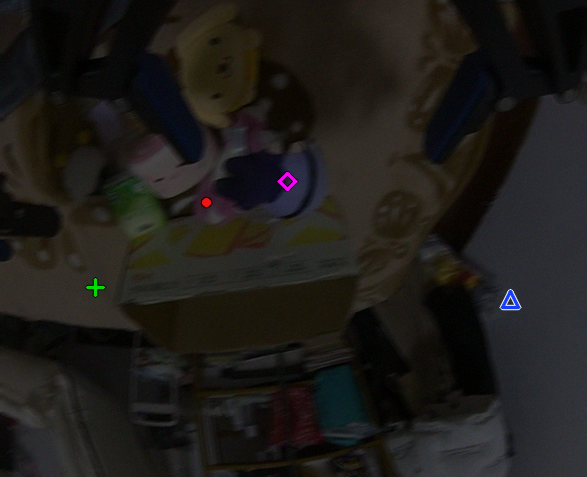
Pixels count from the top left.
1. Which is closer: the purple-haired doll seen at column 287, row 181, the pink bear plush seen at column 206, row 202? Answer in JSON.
{"answer": "purple-haired doll"}
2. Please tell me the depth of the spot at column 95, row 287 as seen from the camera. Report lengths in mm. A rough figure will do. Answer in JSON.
{"answer_mm": 369}
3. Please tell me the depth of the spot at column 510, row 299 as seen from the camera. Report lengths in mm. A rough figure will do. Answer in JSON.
{"answer_mm": 789}
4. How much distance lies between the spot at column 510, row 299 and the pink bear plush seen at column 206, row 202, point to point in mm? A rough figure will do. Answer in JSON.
{"answer_mm": 1141}
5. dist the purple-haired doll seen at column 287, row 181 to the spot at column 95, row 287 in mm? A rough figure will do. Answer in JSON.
{"answer_mm": 410}
